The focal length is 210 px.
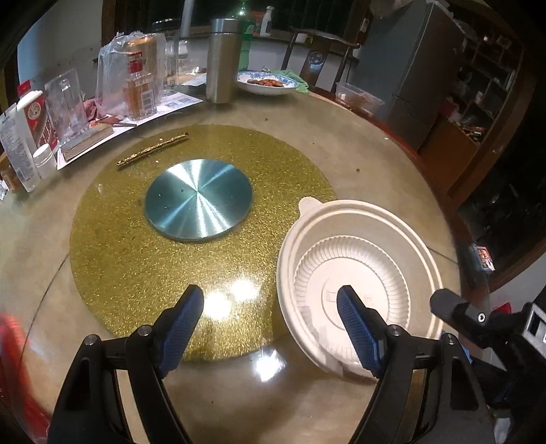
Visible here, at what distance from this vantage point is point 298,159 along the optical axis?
0.291 metres

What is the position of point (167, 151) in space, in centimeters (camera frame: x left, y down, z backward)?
(14.4, -11.1, -25.4)

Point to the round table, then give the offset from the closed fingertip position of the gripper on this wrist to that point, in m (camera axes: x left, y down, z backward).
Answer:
[358, 150], offset (-0.182, -0.202, -0.257)

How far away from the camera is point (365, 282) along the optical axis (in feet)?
0.593

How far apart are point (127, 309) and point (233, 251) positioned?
11.2 cm

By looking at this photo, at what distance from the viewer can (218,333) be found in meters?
0.148

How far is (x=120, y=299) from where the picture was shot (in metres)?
0.143

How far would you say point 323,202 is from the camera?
24.9 cm

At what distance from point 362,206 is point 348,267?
5.8 cm

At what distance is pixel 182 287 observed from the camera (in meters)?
0.163

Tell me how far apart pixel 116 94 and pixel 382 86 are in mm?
1461

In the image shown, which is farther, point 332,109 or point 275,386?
point 332,109

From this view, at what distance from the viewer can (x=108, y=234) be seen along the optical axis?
17.3 cm

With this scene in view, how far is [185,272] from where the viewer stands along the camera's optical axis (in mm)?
171

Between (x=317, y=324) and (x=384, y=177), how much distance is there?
0.321 m

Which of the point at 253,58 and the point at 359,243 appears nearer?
the point at 359,243

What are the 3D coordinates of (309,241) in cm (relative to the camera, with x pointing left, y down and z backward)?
(-3.0, 0.8, -16.1)

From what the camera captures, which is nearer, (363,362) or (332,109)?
(363,362)
